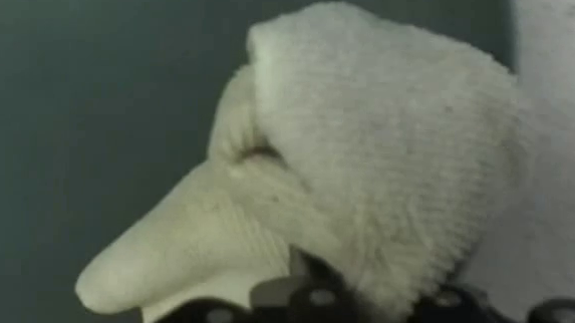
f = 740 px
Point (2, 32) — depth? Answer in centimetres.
~21 centimetres
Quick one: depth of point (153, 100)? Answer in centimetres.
~23 centimetres
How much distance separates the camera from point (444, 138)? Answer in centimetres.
~14 centimetres
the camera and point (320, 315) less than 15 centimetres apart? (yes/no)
yes
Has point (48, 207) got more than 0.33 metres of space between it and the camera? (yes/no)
no
